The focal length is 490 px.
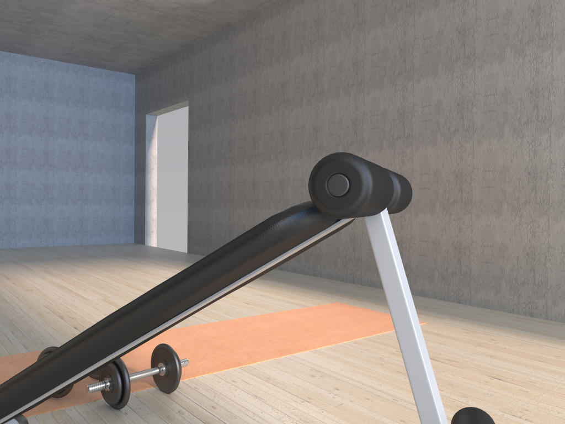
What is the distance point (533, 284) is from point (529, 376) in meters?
1.20

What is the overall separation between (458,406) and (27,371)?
4.55 ft

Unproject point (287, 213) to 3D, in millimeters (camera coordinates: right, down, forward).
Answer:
(7, 3, 677)

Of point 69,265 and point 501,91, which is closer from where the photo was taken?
point 501,91

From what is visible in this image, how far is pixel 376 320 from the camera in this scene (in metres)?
2.88

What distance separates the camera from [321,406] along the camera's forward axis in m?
1.66

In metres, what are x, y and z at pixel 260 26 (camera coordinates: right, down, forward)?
(-0.23, -1.99, 5.26)

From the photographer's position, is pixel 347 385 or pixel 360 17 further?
pixel 360 17

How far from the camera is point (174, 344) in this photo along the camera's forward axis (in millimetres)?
2340

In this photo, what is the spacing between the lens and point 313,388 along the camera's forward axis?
71.4 inches

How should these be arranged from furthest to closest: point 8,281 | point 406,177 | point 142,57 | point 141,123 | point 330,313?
point 141,123
point 142,57
point 8,281
point 406,177
point 330,313

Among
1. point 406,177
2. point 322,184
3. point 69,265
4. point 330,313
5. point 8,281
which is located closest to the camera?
point 322,184

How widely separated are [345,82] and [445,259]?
69.7 inches

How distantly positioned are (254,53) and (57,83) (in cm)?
363

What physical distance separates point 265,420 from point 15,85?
23.1 ft

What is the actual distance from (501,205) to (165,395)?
2.43m

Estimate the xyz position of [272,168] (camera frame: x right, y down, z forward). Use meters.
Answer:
(-0.10, -0.46, 5.10)

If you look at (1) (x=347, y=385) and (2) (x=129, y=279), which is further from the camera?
(2) (x=129, y=279)

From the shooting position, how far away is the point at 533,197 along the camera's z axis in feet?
9.88

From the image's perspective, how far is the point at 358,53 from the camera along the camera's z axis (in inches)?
163

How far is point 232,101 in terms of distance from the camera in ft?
18.8

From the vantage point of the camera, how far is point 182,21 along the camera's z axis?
565 centimetres

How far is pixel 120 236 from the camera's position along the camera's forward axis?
26.1 feet
